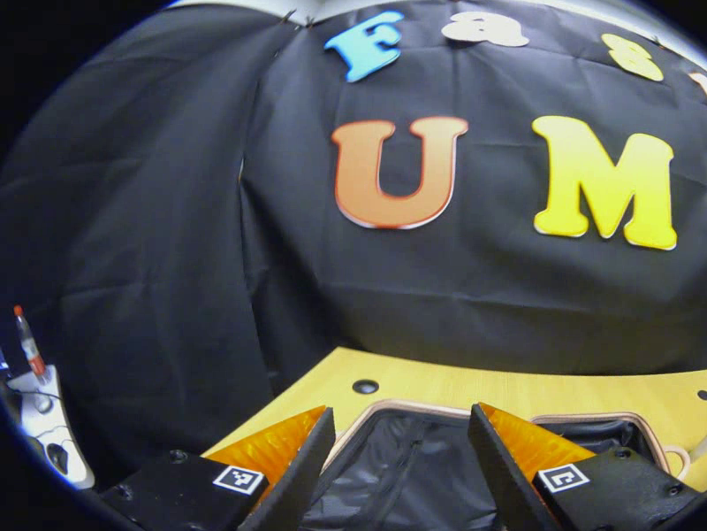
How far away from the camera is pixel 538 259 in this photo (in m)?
0.46

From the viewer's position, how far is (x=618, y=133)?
329mm

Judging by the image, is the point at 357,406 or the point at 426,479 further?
the point at 357,406

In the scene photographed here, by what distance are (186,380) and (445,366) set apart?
67.2 cm

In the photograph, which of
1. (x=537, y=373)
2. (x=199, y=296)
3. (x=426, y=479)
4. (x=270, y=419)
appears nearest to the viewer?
(x=426, y=479)

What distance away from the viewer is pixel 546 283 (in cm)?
45.9

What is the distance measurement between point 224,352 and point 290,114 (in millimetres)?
729

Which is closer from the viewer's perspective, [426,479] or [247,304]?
[426,479]

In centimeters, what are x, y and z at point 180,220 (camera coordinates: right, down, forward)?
(-43.9, -13.5, 60.9)

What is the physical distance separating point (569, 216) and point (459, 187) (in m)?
0.23

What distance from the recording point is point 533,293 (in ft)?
1.56

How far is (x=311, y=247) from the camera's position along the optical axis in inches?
26.30

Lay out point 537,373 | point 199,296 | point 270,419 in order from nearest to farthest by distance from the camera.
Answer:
1. point 270,419
2. point 537,373
3. point 199,296

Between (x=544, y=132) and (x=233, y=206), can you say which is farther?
(x=233, y=206)

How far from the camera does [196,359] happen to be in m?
0.64

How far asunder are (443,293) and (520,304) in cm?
16.5

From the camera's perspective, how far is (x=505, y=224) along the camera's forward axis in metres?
0.48

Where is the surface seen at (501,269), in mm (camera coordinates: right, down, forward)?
(287, 4, 498)

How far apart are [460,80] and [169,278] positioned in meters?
0.85

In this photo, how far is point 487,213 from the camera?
496 millimetres

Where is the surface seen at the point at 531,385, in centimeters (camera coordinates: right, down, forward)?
(35.1, 27.3, 43.9)

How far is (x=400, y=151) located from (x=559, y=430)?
2.135 ft

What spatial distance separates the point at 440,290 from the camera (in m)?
0.56
